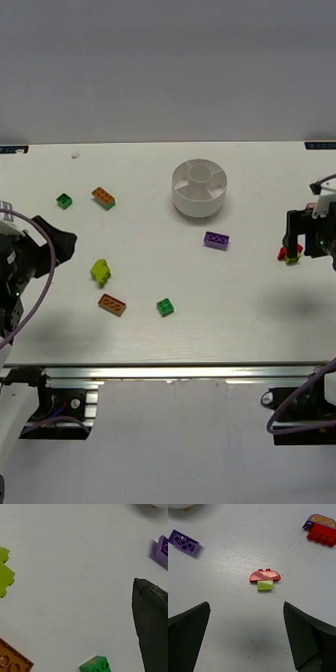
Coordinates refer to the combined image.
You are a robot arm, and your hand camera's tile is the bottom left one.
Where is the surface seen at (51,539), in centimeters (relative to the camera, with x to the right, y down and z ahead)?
(-4.2, -6.3, 41.6)

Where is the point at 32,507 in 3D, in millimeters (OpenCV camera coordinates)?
(-64, -101, 402)

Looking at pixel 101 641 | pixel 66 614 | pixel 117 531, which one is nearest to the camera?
pixel 66 614

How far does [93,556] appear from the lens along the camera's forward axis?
1.505 feet

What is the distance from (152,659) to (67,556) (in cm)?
31.6

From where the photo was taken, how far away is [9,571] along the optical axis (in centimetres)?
34.0

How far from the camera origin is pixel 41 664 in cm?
39.2

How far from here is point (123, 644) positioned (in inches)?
18.83

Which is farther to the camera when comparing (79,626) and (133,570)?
(133,570)

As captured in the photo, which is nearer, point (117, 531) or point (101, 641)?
point (101, 641)

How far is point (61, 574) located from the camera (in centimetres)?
42.1

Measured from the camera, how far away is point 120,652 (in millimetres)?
474

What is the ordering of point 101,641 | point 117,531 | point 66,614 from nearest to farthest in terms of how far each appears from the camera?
point 66,614, point 101,641, point 117,531

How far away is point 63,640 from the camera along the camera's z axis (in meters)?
0.415

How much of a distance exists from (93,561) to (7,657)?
0.179 meters

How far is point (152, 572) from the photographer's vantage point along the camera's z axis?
534mm

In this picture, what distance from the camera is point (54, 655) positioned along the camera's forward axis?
40.5 centimetres

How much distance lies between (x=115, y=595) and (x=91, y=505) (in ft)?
0.437

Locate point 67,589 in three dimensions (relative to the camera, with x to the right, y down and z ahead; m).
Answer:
(-0.021, 0.001, 0.426)

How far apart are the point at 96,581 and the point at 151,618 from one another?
33.4cm

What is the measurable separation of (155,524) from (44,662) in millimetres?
300

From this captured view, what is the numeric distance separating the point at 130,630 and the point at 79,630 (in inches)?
3.65
